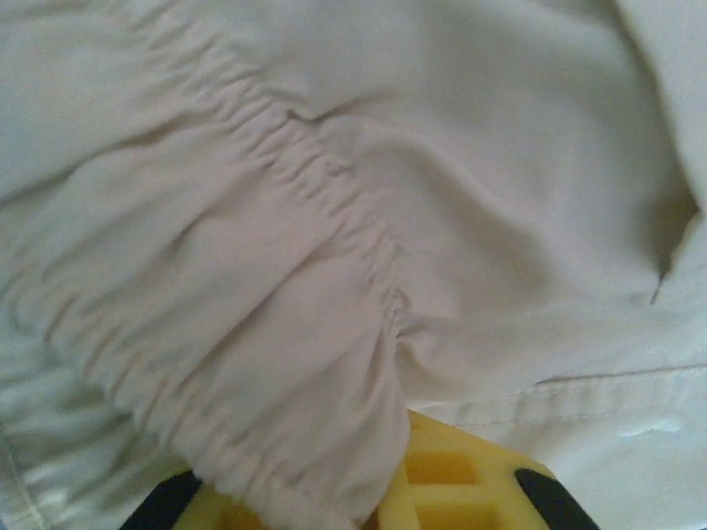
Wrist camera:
Seen from the camera, the spot at 403,454 lies at a depth of 66 mm.
The direct distance between the spot at 483,486 and the spot at 349,466 works out to 19 mm.
The camera is separated from the spot at 483,486 by 60 mm.
